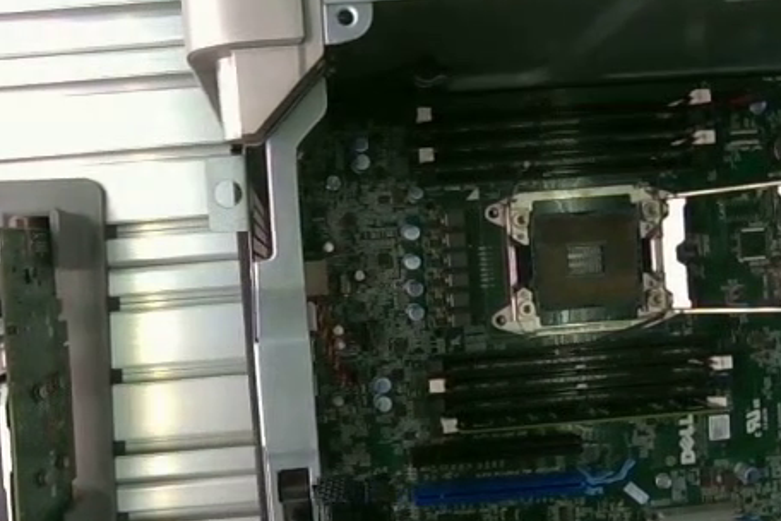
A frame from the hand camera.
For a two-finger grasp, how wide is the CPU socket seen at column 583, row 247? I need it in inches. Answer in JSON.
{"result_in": 3.2}
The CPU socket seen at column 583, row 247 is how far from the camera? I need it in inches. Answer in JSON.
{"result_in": 13.9}
